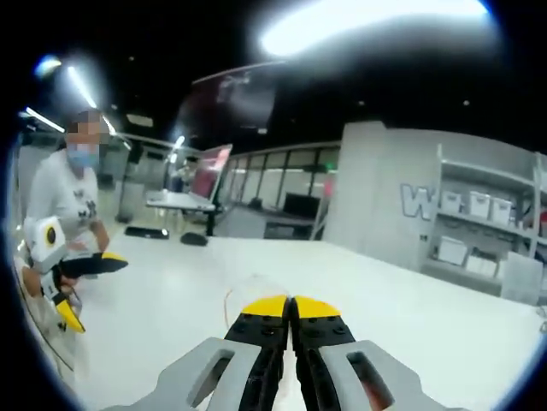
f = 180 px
- Q: distance between pixel x=417, y=223 and pixel x=416, y=174 in m?
- Around 1.00 m
- Which sits further from the lens, pixel x=417, y=223 or pixel x=279, y=342?
- Pixel x=417, y=223
- farther from camera: pixel x=229, y=182 or pixel x=308, y=182?
- Pixel x=229, y=182
- What's the depth to pixel x=161, y=205 in m?
- Around 0.51 m
- From where this photo was taken, how far away is pixel x=416, y=174 in m?
- Around 2.79 m
